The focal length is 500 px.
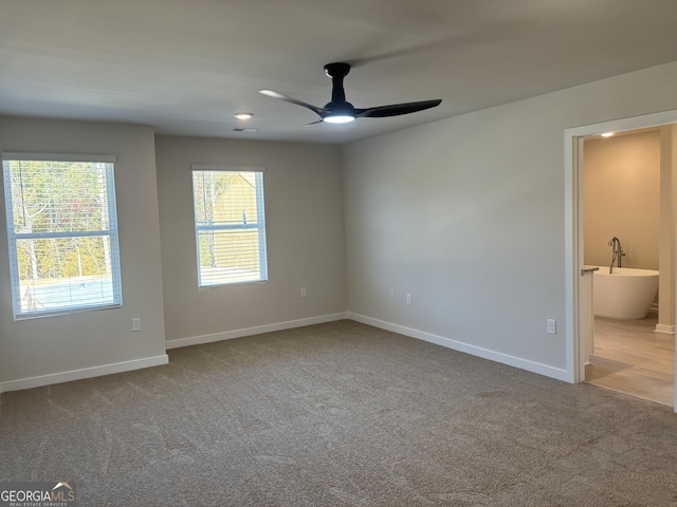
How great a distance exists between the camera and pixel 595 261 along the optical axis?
738cm

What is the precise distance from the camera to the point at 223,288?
19.6ft

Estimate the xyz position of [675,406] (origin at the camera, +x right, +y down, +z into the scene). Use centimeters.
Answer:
(233, 106, 344)

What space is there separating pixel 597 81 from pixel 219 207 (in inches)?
162

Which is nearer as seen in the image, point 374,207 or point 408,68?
point 408,68

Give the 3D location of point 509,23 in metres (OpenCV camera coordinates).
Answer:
(0.85, -1.15, 2.49)

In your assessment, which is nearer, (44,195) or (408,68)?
(408,68)

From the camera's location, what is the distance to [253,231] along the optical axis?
620 cm

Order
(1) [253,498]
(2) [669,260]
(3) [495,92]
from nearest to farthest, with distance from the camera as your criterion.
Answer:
(1) [253,498] < (3) [495,92] < (2) [669,260]

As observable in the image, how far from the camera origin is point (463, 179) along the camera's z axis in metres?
4.94

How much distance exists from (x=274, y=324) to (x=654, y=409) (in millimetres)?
4146

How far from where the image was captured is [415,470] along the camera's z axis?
2785mm

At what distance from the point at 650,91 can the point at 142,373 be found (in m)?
4.80

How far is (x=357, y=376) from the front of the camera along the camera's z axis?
4.44 metres

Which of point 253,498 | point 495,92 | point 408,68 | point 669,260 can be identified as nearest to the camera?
point 253,498

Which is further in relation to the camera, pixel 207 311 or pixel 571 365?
pixel 207 311

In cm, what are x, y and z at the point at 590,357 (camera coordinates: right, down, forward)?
(241, 100, 476)

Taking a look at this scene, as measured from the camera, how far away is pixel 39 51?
8.77ft

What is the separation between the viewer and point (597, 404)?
362 centimetres

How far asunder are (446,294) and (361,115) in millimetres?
2754

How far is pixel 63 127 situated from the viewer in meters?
4.51

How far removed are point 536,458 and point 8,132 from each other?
189 inches

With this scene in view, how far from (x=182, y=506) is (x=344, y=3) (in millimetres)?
2536
